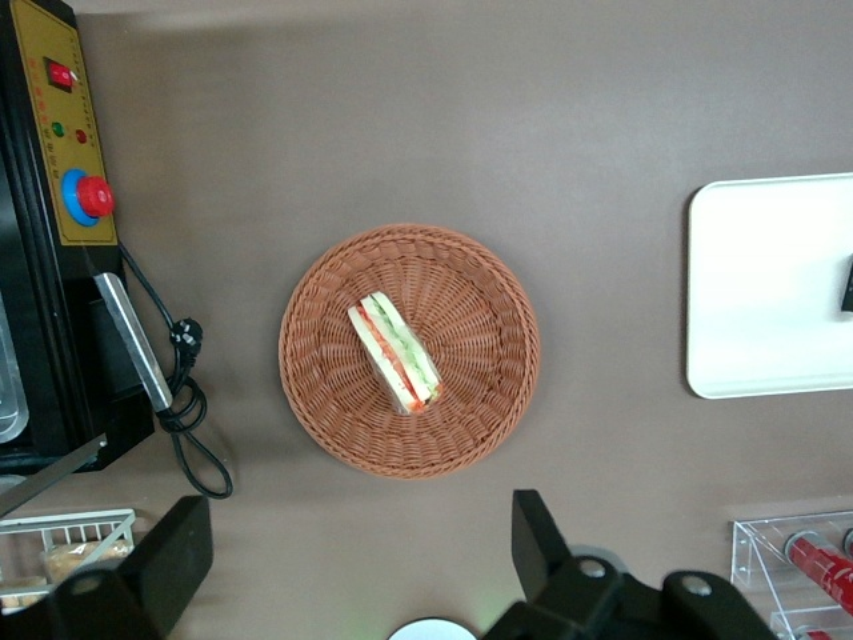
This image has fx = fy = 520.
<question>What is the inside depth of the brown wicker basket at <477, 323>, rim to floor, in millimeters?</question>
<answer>44 millimetres</answer>
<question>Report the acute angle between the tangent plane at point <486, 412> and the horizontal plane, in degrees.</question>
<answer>40 deg</answer>
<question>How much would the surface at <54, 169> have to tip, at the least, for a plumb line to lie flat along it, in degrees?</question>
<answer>3 deg</answer>
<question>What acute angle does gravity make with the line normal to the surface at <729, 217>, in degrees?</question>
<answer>0 deg</answer>
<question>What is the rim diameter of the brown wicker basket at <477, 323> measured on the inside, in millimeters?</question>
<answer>277 millimetres</answer>
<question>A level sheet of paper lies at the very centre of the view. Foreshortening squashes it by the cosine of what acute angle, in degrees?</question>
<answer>9 deg</answer>
